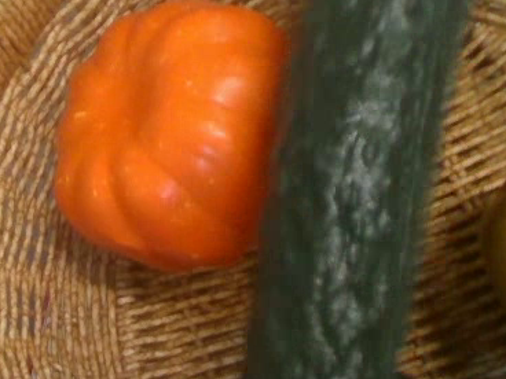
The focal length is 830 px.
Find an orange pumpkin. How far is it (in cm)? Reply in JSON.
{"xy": [172, 127], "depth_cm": 20.9}
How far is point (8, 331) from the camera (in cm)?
25.6
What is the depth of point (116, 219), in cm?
22.1
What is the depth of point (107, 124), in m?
0.223
